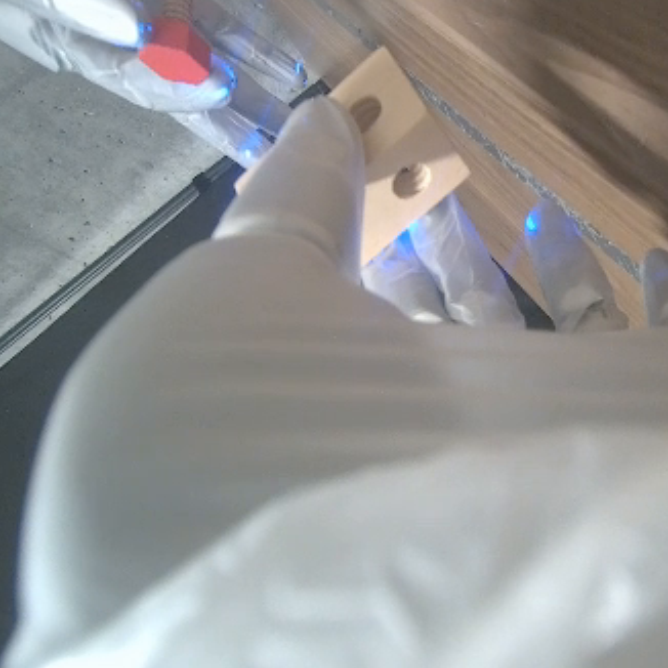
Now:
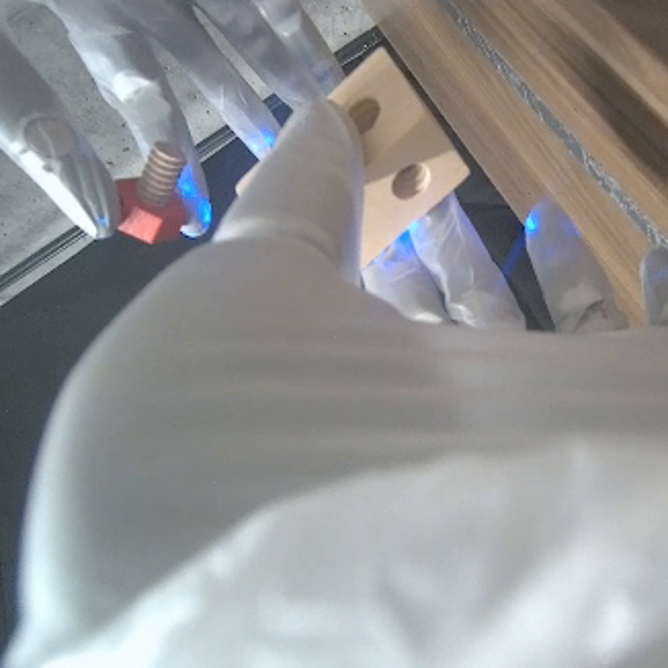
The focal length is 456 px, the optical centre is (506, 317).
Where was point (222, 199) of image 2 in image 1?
hidden
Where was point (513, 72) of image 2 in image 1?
[436, 96]
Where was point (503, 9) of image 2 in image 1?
[416, 42]
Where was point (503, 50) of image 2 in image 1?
[424, 77]
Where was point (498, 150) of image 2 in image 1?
hidden
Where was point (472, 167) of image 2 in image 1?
hidden
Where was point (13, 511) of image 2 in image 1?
out of view
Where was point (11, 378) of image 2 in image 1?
out of view
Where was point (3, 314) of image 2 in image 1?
out of view
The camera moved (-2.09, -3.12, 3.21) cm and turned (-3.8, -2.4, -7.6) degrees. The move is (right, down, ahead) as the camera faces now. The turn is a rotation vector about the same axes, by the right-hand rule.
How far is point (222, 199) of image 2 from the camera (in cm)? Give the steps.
Match in image 1: hidden, so can't triangulate
Depth ≈ 72.3 cm
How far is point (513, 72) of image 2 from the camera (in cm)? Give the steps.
Match in image 1: (436, 96)
Lens distortion: small, but non-square pixels can throw off triangulation
Depth ≈ 29.8 cm
